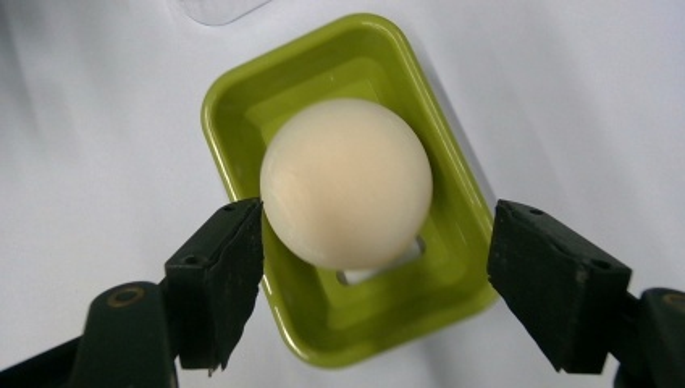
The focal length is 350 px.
Is it the green dish or the pale round soap that's closer to the camera? Use a full sentence.

Between the green dish and the pale round soap, the one more in the foreground is the pale round soap.

Can you estimate how far the green dish at [341, 320] is from the pale round soap at [346, 181]? Use a full sentence.

The pale round soap at [346, 181] and the green dish at [341, 320] sit about 2.6 in from each other.

I'm curious how wide the pale round soap is. Use a full sentence.

The span of the pale round soap from edge to edge is 2.5 in.

